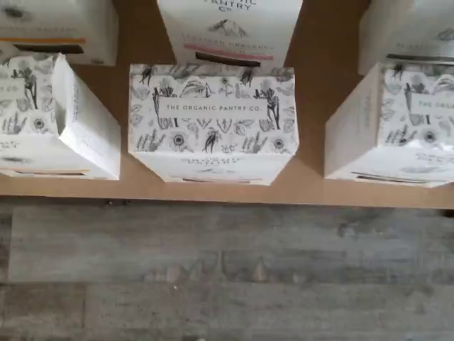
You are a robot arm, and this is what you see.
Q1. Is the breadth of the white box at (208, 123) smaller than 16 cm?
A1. yes

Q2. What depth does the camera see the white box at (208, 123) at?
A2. about 30.2 cm

